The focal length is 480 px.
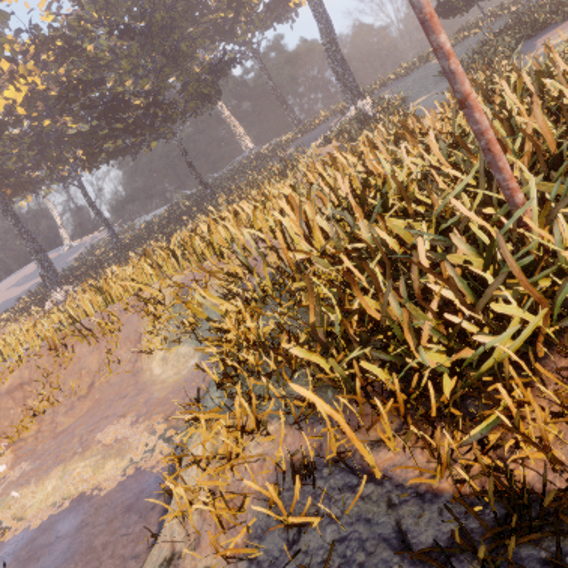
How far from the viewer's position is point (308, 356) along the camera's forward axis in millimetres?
5009

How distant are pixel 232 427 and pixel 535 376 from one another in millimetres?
2871

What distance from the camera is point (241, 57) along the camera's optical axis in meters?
51.4

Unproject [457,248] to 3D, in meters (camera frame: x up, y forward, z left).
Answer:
(0.39, 5.09, -1.77)

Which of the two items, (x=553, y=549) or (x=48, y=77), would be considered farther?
(x=48, y=77)

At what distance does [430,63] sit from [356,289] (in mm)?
38556

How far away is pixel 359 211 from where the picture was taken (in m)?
6.04

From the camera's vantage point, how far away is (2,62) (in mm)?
33158

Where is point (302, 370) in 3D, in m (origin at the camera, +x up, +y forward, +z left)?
(-0.91, 5.43, -0.18)

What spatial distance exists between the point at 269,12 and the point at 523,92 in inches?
1854

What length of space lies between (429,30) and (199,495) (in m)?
5.06

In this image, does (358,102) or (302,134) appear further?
(302,134)

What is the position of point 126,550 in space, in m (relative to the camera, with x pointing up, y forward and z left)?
(-3.16, 6.09, 1.92)

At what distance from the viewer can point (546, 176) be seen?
587cm

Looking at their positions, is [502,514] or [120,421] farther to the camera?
[120,421]

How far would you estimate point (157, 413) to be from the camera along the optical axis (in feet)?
29.5

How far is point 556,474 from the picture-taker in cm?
335

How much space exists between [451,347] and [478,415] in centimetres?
60

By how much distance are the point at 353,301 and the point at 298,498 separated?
2150 millimetres

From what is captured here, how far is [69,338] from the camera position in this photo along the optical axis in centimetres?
1327

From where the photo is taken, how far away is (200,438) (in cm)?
562

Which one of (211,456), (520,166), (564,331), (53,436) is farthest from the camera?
(53,436)

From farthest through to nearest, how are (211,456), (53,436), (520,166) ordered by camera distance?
(53,436) > (520,166) > (211,456)
